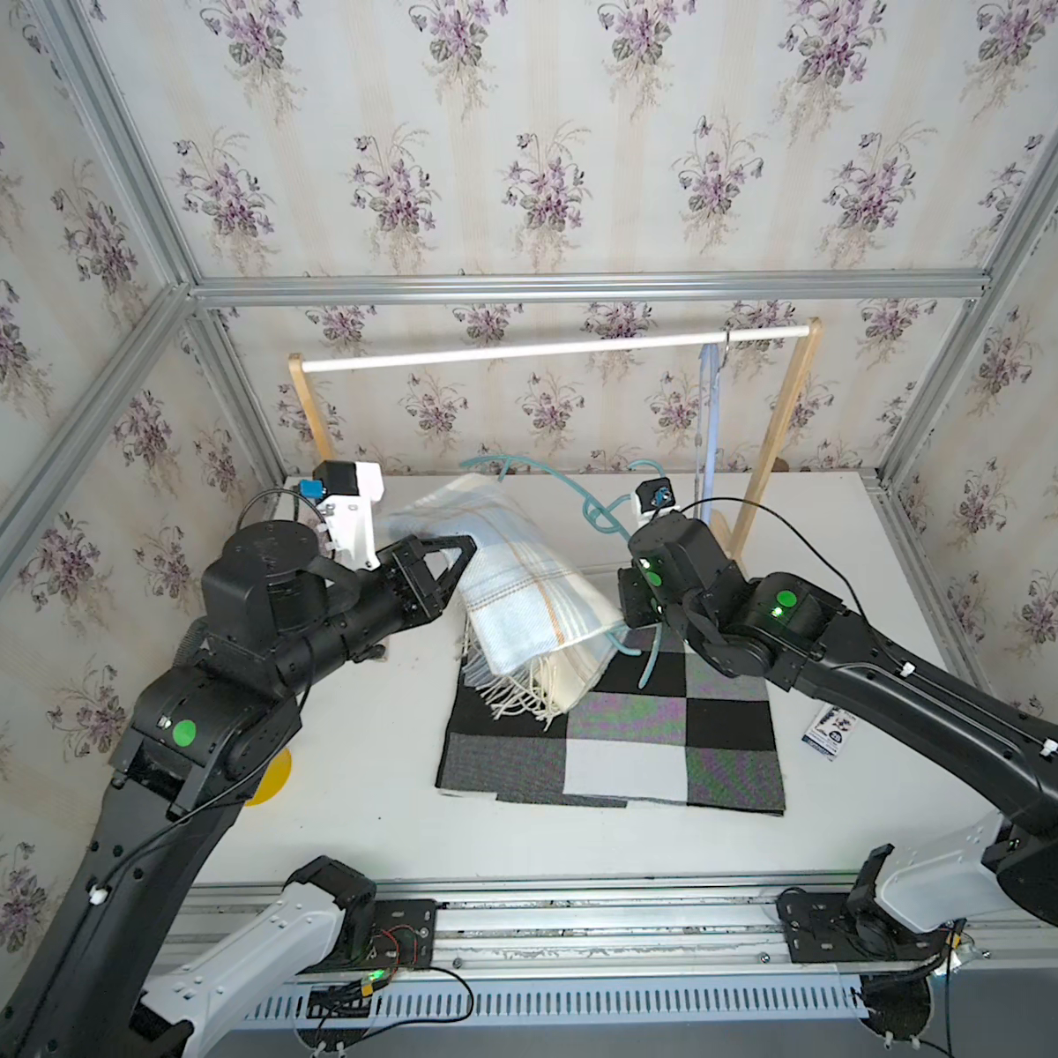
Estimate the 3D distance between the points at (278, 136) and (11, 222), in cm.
32.0
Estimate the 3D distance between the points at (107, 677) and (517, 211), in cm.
82.7
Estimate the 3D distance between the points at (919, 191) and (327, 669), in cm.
97.1
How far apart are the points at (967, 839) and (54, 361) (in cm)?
104.4
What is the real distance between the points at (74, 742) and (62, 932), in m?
0.50
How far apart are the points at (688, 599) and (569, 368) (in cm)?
66.9
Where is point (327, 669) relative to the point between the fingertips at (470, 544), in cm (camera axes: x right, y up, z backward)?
-8.5, -8.8, 12.3
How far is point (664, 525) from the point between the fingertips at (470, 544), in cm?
17.5
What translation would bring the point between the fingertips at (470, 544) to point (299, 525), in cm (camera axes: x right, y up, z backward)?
-9.0, 1.5, 16.0
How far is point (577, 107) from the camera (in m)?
0.82
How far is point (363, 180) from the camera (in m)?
0.88
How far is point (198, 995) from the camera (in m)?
0.48
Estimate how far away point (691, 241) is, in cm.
95.2
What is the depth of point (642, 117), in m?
0.83
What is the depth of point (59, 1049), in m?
0.35
